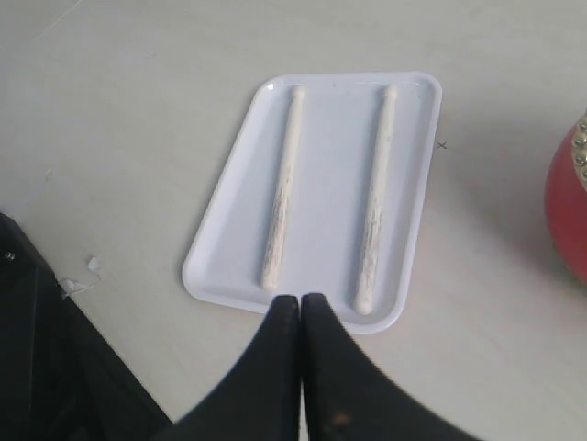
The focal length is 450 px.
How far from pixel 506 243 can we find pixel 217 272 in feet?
0.778

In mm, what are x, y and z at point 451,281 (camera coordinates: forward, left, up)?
(338, -119, -58)

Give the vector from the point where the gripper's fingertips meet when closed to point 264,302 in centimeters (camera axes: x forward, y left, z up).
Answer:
(25.2, 2.4, -4.7)

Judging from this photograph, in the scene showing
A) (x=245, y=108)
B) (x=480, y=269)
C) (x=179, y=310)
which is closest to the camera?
(x=480, y=269)

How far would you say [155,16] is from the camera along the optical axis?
66.6 cm

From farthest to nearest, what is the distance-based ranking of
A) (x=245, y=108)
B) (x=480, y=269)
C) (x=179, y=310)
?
(x=245, y=108) > (x=179, y=310) > (x=480, y=269)

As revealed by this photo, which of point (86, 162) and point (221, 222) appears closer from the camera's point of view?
point (221, 222)

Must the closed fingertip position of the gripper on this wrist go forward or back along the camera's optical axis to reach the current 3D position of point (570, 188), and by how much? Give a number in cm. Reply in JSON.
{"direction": "forward", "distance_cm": 14.4}

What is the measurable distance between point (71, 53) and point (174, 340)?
50.5 centimetres

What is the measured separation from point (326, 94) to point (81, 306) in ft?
1.051

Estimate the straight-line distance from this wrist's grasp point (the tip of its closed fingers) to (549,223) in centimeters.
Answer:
23.5

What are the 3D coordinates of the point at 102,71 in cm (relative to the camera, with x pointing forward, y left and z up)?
(62.8, 26.1, 18.3)

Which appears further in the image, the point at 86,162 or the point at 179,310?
the point at 86,162

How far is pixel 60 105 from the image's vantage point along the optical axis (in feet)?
2.013

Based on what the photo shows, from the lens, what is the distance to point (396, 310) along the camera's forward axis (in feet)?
1.084

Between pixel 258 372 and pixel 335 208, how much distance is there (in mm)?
325

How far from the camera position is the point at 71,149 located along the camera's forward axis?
0.557 metres

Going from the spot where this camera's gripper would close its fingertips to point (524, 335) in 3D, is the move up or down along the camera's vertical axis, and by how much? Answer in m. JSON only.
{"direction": "down", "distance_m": 0.054}

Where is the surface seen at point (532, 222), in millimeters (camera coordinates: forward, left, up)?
(344, -182, -14)

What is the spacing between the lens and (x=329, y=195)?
0.410 metres

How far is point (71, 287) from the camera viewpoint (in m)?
0.442

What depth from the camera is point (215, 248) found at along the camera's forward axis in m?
0.418

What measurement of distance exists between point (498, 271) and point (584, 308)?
0.056m

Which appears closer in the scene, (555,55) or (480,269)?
(480,269)

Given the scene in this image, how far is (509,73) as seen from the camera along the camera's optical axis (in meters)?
0.425

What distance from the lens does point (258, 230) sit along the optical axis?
16.31 inches

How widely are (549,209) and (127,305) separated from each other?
0.347 meters
